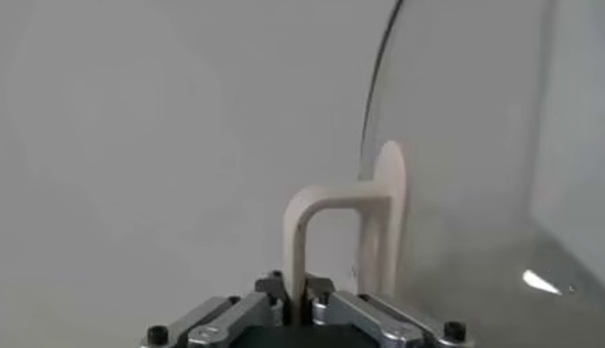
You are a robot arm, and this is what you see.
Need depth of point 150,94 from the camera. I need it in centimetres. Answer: 57.3 centimetres.
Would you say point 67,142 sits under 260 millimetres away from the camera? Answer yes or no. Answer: No.
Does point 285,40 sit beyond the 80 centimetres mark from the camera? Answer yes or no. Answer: No.
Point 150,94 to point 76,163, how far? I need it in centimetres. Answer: 15.2 centimetres.
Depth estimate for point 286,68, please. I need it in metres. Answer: 0.558 metres.
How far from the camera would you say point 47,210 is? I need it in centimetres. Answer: 63.6 centimetres.
